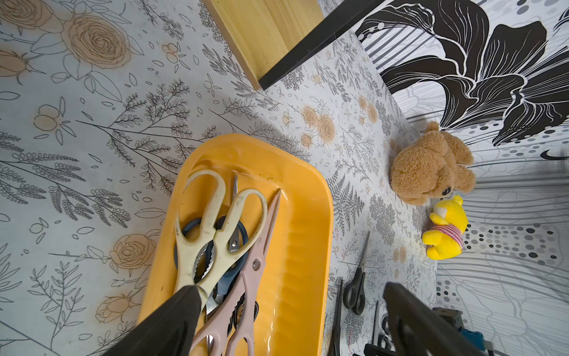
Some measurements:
How far away from the viewer does the cream shears at (224, 247) sit? Roughly is fine. 18 centimeters
Please report the left/right offset of the cream shears at (224, 247) from the gripper. Roughly is fine. 6 centimeters to the left
